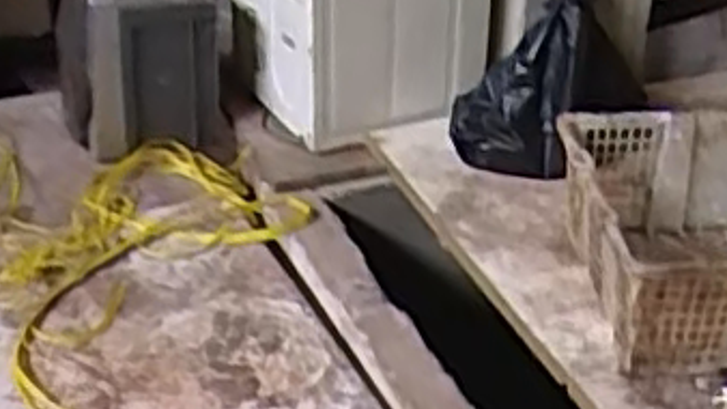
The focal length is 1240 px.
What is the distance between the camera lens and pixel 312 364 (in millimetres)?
1373

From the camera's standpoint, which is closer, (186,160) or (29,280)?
(29,280)

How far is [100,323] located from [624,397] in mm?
591

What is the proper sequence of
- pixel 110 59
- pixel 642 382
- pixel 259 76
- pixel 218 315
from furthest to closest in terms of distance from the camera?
pixel 259 76
pixel 110 59
pixel 218 315
pixel 642 382

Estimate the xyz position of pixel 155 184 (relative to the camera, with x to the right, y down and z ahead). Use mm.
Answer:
(-290, -29, 1733)

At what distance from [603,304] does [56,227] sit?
0.70 metres

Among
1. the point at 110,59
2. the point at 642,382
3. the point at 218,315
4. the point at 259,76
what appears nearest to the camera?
the point at 642,382

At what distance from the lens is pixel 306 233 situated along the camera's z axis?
157.8 cm

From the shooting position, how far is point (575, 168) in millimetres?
1521

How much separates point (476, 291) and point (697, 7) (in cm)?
88.5

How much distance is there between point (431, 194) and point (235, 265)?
27.6 cm

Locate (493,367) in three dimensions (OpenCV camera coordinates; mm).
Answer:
(150, 187, 1429)

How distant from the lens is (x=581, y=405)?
1310 mm

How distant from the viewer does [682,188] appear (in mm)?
1545

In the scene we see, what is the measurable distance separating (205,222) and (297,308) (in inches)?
9.25

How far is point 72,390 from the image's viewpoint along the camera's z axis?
1.32 m

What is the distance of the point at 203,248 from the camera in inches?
61.18

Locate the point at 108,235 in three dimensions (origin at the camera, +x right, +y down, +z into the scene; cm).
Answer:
(-32.1, 3.9, 156.1)

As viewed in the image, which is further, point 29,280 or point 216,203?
point 216,203

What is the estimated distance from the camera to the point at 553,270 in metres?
1.45

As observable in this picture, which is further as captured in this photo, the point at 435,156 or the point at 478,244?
the point at 435,156

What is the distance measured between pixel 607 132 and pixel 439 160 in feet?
0.96

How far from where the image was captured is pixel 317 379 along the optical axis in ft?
4.43
